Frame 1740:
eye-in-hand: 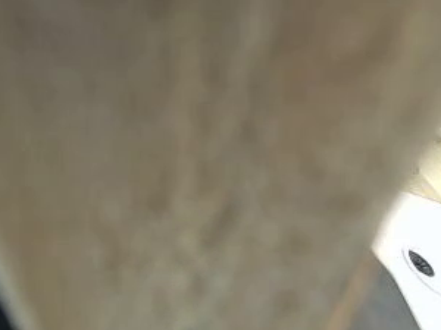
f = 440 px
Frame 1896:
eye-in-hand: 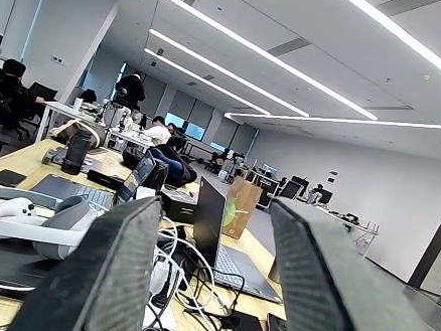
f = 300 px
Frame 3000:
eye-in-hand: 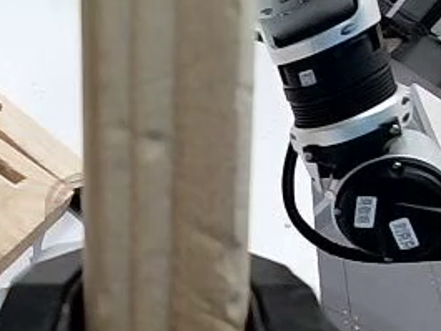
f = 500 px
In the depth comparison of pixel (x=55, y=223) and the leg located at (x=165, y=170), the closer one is the leg located at (x=165, y=170).
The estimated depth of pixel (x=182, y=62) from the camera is 2.6 inches.
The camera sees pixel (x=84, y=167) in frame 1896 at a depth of 58.5 inches.
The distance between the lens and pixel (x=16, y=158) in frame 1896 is 47.5 inches.
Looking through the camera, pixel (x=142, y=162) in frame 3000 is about 2.6 inches away.
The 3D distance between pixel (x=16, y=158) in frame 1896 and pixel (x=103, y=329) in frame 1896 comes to 54.7 inches.
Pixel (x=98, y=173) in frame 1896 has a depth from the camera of 54.1 inches.
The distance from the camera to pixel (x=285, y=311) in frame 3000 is 2.7 inches.
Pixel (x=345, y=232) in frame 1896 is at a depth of 2.8 inches.
